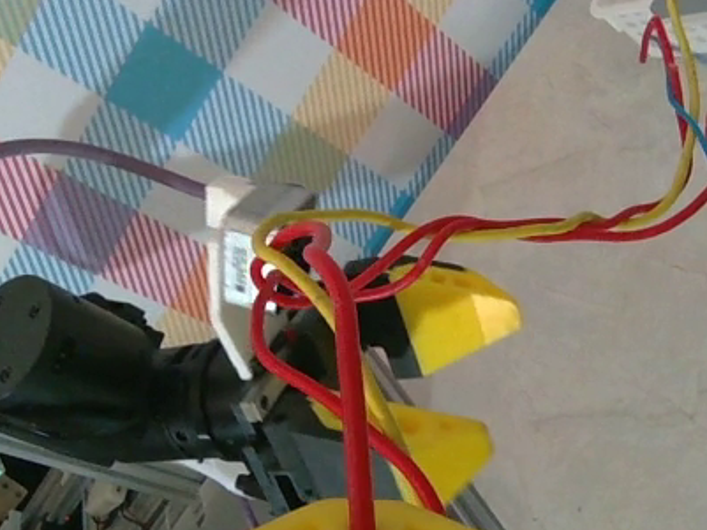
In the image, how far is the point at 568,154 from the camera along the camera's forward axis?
25.03 inches

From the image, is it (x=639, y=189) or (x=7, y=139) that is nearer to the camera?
(x=639, y=189)

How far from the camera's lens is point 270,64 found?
73.6 cm

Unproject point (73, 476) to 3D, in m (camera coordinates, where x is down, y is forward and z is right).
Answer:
(0.378, 1.225, -0.501)

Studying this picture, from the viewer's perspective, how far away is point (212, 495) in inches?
33.81

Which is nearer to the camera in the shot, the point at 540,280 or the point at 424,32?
the point at 540,280

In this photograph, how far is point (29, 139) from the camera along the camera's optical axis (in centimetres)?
68.2

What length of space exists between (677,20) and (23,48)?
22.27 inches

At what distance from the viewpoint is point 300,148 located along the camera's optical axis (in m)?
0.783

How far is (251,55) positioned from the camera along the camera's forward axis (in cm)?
72.6

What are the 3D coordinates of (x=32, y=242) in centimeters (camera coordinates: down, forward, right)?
(-2.4, 72.1, -33.5)

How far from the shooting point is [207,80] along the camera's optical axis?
72.0cm

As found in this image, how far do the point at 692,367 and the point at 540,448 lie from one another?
127mm

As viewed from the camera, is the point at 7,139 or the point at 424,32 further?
the point at 424,32

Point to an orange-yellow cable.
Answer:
(626, 226)

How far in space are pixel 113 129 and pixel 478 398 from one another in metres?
0.448

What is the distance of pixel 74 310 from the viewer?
0.281 m

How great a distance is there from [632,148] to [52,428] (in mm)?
492
